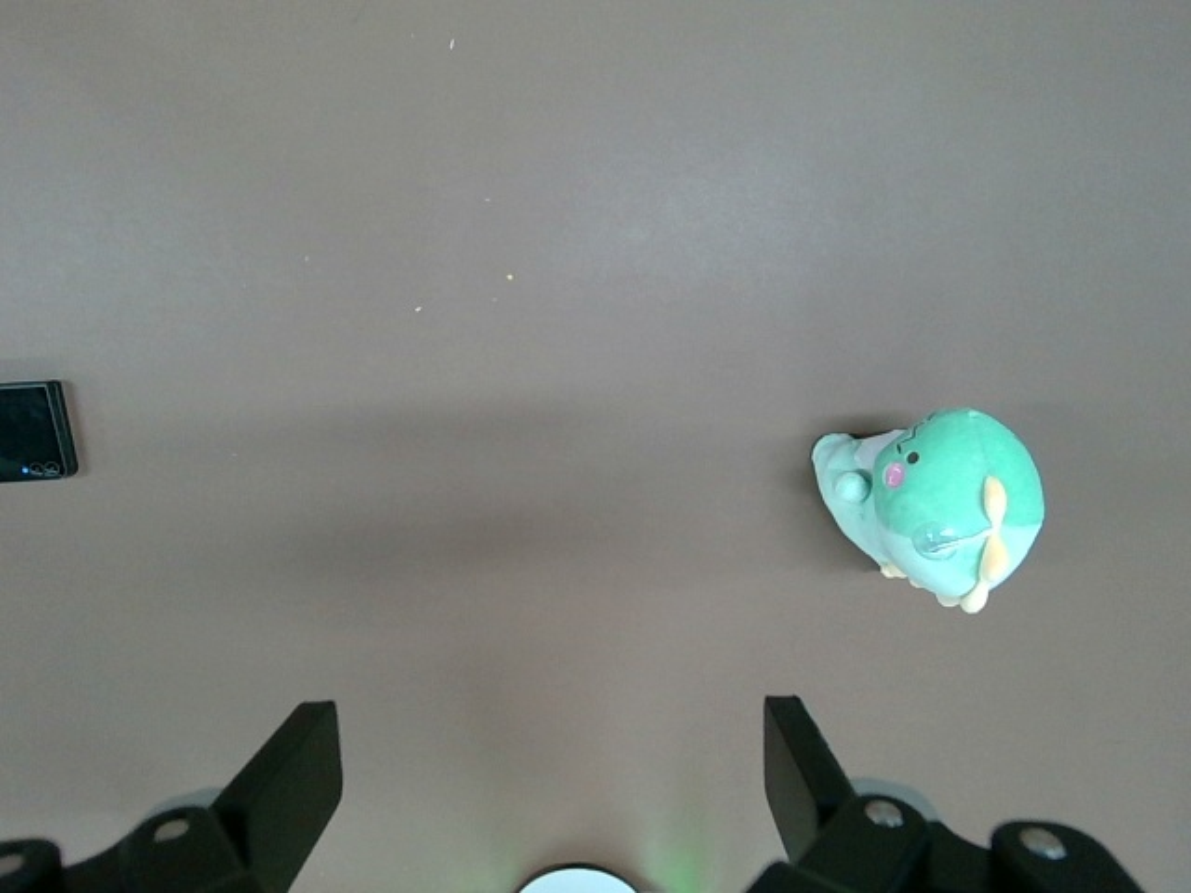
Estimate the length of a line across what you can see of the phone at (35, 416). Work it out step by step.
Actual size ≈ 8.5 cm
Edge pixels: (33, 381), (39, 480)
Size in the image = √((39 − 33)² + (480 − 381)²) = 99 px
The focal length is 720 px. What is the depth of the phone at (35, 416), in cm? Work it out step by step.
Depth = focal length × actual size / size in the image = 720 × 8.5 / 99 = 61.8 cm
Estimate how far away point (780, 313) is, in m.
0.592
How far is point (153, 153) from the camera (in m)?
0.567
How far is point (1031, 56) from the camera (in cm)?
54.7
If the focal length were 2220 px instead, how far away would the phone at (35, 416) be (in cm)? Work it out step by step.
Depth = focal length × actual size / size in the image = 2220 × 8.5 / 99 = 190.6 cm
